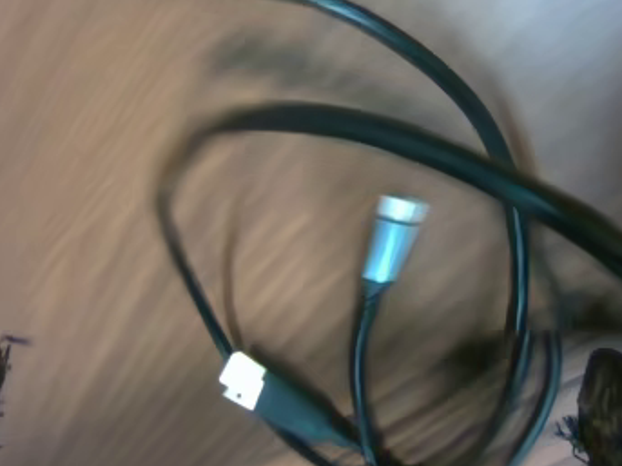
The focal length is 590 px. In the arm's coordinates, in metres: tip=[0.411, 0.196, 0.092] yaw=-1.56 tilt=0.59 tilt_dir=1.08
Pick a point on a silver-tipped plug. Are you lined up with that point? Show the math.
Silver-tipped plug: pixel (401, 211)
Where the gripper would land: (463, 230)
Offset right in the picture: about -0.020 m
Offset up in the picture: about 0.004 m
Picture right, in the arm's axes = (cos(yaw), sin(yaw)) = (cos(-1.56), sin(-1.56)) = (0.011, -1.000)
Picture up, in the arm's axes = (-sin(yaw), cos(yaw)) = (1.000, 0.011)
Move = offset right * picture right + offset up * picture up = -0.020 * (0.011, -1.000) + 0.004 * (1.000, 0.011) = (0.004, 0.020) m
New position = tip + move = (0.411, 0.196) + (0.004, 0.020) = (0.415, 0.216) m
Length of the move = sqrt(0.004^2 + 0.020^2) = 0.02040 m
Lined up (within 0.02 m)? 0.02040 >= 0.02, so no
